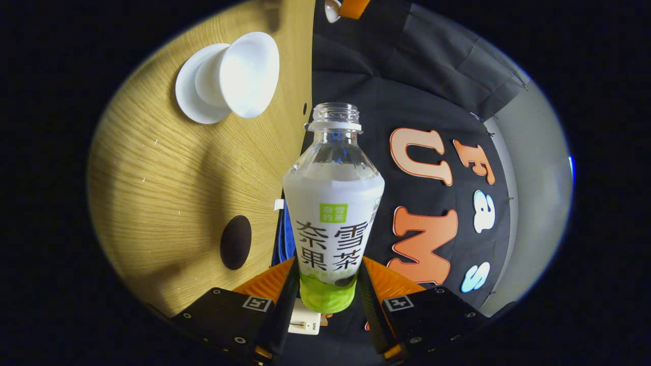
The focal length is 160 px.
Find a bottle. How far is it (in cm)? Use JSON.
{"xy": [333, 182], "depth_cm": 7.1}
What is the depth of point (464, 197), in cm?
52.0
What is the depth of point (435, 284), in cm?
40.1
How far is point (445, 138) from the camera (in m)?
0.609
